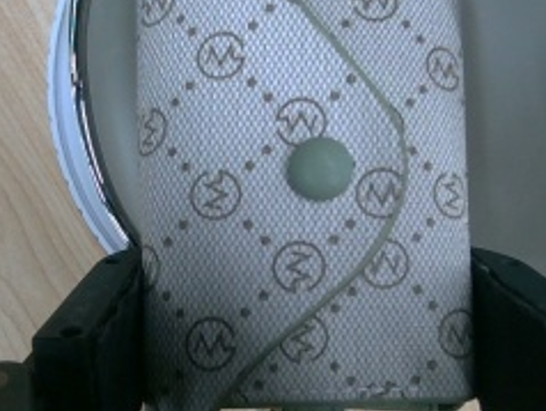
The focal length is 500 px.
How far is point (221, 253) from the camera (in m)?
0.072
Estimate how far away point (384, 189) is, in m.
0.074
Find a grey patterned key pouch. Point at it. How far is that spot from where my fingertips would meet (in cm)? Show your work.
Where the fingertips would meet: at (302, 276), depth ≈ 11.2 cm
Grey patterned key pouch: at (301, 150), depth ≈ 7.3 cm
Ahead = object depth − fingertip depth = 7.3 − 11.2 = -3.9 cm
Right of the fingertips ≈ -0.3 cm
Down from the fingertips ≈ -2.1 cm
Total distance = √(ahead² + right² + down²) = √((-3.9)² + (-0.3)² + (-2.1)²) = 4.4 cm
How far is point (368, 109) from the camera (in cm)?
7.4
